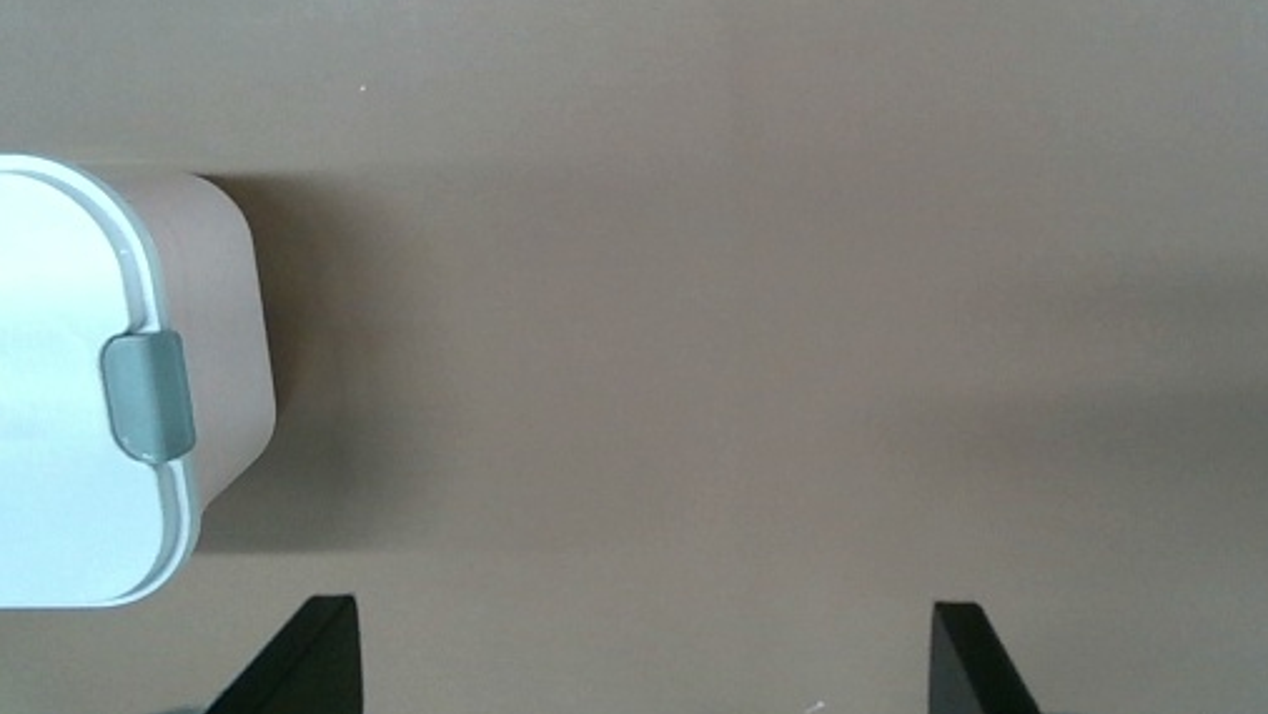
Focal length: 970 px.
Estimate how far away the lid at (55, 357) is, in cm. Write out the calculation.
Real size: about 22.5 cm
Edge pixels: (55, 164), (55, 605)
Size in the image = 605 - 164 = 441 px
Depth = focal length * real size / size in the image = 970 * 22.5 / 441 = 49.5 cm
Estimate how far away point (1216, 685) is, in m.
0.624
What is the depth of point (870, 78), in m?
0.560
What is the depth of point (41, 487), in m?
0.476
